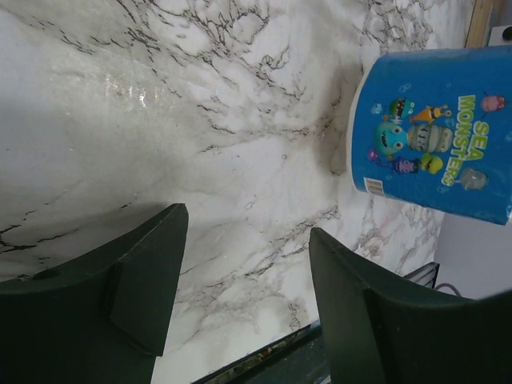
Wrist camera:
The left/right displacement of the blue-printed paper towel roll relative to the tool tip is 10.8 cm right.
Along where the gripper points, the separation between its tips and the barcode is 7.0 cm.
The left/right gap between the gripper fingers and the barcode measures 9.1 cm right.
